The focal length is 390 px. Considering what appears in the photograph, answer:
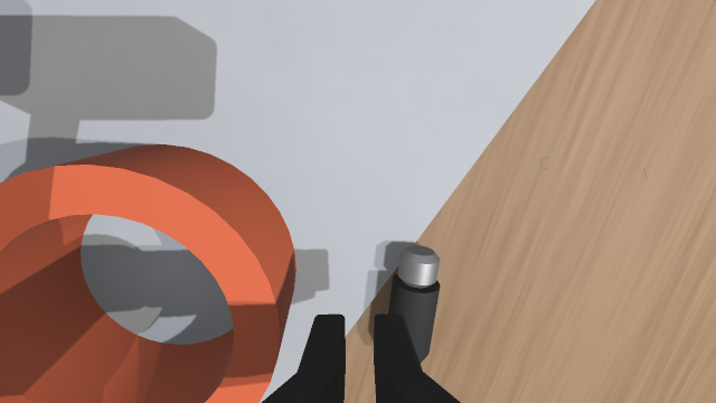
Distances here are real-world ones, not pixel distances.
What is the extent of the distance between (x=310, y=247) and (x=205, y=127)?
0.07 m

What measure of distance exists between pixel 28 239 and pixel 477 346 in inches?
7.18

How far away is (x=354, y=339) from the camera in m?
0.18

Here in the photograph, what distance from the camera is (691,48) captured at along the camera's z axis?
15.7 centimetres

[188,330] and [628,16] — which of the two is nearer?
[628,16]

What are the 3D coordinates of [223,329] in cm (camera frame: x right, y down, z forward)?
(-6.1, 5.8, 17.7)

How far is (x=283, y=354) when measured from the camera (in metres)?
0.18

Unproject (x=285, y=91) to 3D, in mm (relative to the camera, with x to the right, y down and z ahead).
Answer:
(-28, -43, 152)

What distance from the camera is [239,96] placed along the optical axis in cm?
15.2

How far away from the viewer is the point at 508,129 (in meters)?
0.16

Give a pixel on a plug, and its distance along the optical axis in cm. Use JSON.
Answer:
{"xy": [416, 294], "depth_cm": 15.5}

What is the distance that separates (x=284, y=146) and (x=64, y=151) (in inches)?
3.38

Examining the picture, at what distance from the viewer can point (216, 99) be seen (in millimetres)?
151

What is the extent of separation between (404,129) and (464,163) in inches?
1.15

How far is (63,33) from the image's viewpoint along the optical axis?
143 millimetres

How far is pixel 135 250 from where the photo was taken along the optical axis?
0.543 feet

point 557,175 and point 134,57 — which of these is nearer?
point 134,57

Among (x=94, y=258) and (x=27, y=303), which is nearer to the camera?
(x=27, y=303)
